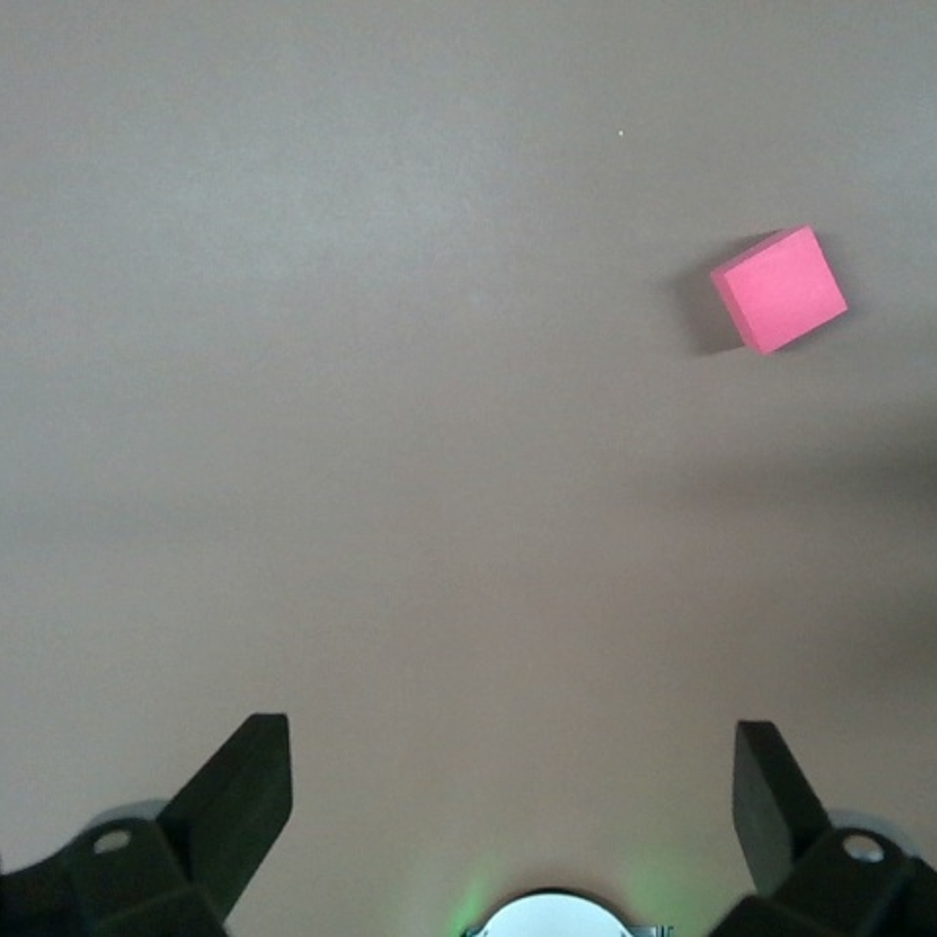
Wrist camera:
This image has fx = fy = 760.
Operator: Moving forward 17 inches along where it's aimed, does the hand stay short of the pink cube at x=779, y=291?
Robot: No
Operator: Up or down, in the image from the gripper's camera, to point the fingers at the pink cube at x=779, y=291?
Robot: Up
Operator: The pink cube at x=779, y=291 right of the gripper?
Robot: Yes
